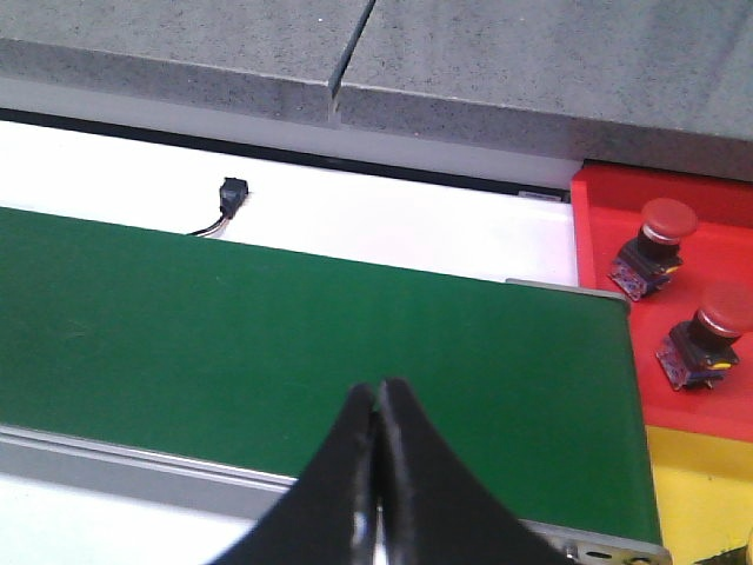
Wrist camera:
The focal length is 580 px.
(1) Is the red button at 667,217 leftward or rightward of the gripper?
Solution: right
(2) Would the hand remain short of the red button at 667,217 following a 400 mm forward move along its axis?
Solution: no
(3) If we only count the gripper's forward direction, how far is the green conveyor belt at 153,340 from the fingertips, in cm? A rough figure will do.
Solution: 20 cm
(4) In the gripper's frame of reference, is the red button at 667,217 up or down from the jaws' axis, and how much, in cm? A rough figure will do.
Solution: 4 cm down
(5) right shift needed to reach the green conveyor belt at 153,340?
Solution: no
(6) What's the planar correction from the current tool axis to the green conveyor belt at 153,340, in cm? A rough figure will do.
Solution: 13 cm left; 9 cm down
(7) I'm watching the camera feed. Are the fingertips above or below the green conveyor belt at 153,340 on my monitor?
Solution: below
